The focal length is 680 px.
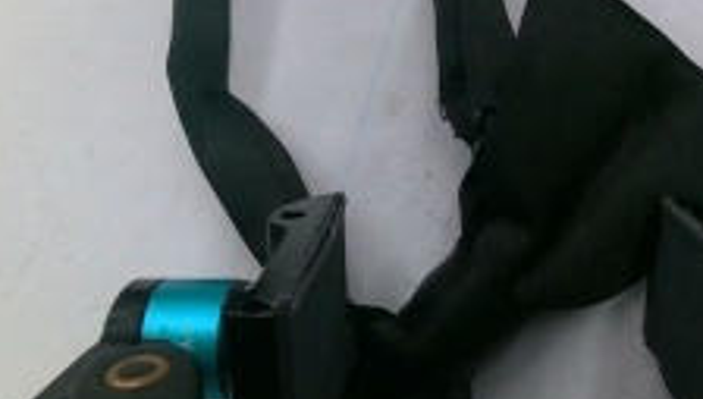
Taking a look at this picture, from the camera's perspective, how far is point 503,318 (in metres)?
0.10

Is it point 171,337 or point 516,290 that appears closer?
point 171,337

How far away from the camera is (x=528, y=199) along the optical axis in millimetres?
98

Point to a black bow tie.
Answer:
(585, 136)

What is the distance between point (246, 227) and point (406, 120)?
3.4cm

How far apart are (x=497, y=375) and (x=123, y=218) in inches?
3.14

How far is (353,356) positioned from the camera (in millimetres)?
91

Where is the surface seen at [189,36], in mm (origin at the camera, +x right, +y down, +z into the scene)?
(-30, -30, 133)

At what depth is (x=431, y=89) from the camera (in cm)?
12.3

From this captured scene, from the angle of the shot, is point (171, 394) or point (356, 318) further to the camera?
point (356, 318)

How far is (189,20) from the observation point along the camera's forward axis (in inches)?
5.24

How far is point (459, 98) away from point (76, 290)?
0.09 metres

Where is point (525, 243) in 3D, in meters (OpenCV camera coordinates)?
(0.026, 0.006, 0.097)

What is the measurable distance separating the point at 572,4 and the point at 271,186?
59 mm

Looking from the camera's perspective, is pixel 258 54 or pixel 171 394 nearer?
pixel 171 394

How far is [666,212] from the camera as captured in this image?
0.08 meters

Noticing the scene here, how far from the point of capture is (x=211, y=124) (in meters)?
0.13

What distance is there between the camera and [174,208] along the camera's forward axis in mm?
138
